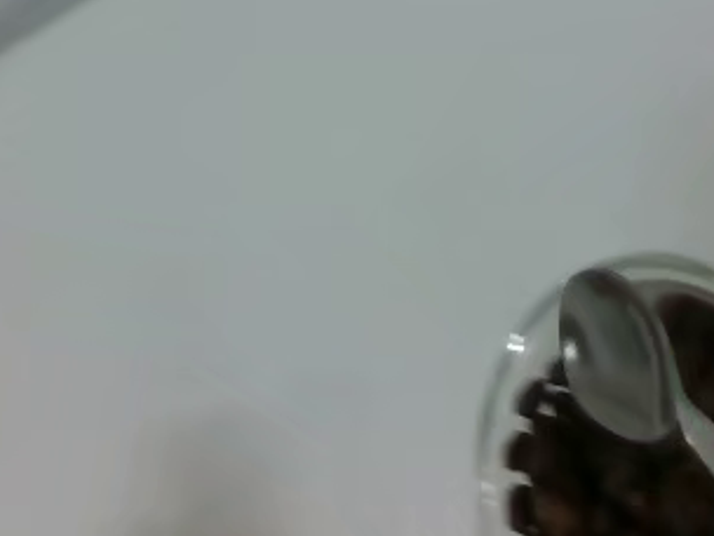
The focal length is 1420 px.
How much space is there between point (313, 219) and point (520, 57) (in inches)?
4.02

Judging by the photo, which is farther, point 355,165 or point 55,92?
point 55,92

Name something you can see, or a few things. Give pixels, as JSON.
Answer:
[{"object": "spoon bowl", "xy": [614, 356]}]

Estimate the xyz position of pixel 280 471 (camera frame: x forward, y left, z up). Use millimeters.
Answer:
(470, 25, -66)

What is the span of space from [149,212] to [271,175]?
8.3cm

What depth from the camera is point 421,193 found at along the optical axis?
421mm

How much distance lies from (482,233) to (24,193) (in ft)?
0.999

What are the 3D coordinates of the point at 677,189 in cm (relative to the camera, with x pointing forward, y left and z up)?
(34.6, -7.7, 1.9)

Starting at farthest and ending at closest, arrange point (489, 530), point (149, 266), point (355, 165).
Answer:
point (149, 266)
point (355, 165)
point (489, 530)

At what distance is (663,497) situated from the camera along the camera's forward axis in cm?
25.0

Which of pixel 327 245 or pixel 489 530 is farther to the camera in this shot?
pixel 327 245

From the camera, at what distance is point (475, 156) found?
1.323ft

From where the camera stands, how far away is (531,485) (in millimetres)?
275

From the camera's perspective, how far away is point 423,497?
0.414 metres

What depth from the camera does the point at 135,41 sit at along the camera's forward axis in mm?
567

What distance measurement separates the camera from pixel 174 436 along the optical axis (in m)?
0.525

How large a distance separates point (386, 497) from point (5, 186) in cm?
30.6

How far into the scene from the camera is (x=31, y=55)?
645mm
